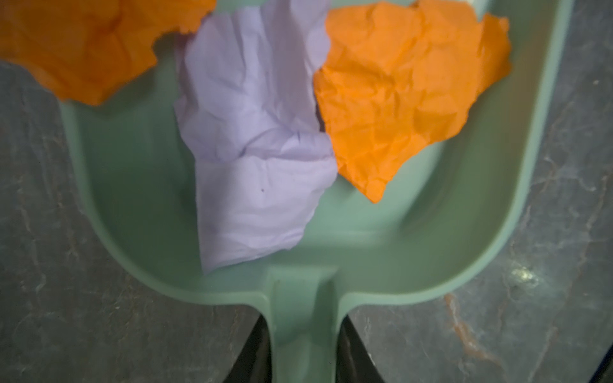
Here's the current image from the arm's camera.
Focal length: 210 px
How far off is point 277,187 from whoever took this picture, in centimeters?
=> 7.9 cm from the camera.
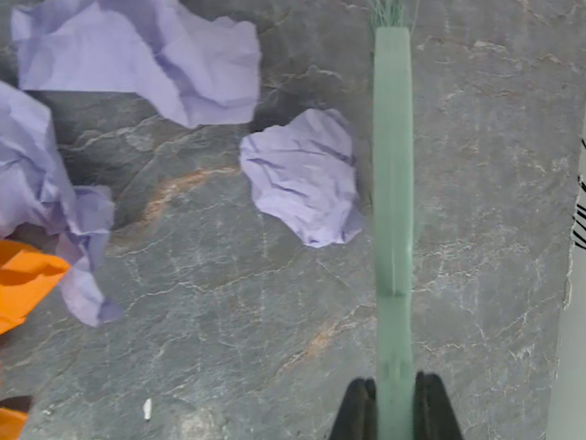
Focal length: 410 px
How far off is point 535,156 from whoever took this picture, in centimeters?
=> 29.6 cm from the camera.
